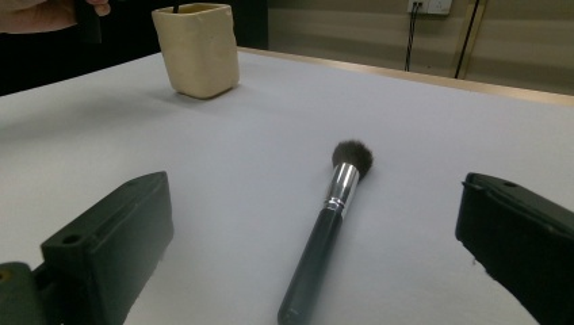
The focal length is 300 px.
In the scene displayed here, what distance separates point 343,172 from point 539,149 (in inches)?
7.60

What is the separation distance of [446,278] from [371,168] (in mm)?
110

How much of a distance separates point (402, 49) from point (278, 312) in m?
1.488

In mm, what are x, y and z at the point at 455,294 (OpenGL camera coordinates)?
(93, -73, -161)

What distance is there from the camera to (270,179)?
25.5 cm

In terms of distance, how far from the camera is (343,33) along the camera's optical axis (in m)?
1.517

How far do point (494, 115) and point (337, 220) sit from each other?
0.253 metres

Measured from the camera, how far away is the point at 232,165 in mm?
274

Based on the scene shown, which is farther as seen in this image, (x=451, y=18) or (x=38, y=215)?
(x=451, y=18)

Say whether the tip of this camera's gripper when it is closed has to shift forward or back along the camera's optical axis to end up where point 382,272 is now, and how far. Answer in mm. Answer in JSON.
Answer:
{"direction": "forward", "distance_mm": 63}

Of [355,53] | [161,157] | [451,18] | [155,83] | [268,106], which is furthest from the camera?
[355,53]

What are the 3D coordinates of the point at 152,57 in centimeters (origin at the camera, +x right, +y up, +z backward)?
(-27.9, 21.7, -60.8)

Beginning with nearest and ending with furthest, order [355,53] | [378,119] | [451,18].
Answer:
[378,119] → [451,18] → [355,53]

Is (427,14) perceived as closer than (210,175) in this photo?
No

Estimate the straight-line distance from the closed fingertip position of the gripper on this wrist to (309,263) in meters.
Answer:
0.077

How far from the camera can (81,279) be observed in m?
0.055

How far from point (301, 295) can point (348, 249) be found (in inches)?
2.01

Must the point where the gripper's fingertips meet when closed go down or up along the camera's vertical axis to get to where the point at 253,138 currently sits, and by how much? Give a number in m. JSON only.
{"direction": "up", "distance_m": 0.031}

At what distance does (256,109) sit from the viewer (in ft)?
1.219

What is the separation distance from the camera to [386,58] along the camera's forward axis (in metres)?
1.459

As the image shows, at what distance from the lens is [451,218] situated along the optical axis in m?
0.206

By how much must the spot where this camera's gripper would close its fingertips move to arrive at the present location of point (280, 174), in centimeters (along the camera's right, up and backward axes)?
(-1.4, -0.4, -14.7)

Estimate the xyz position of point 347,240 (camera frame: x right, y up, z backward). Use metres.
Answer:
(0.041, -0.052, -0.197)

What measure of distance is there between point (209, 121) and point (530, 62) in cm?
139.9

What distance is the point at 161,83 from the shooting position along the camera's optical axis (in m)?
0.469

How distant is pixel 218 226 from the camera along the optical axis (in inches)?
8.40
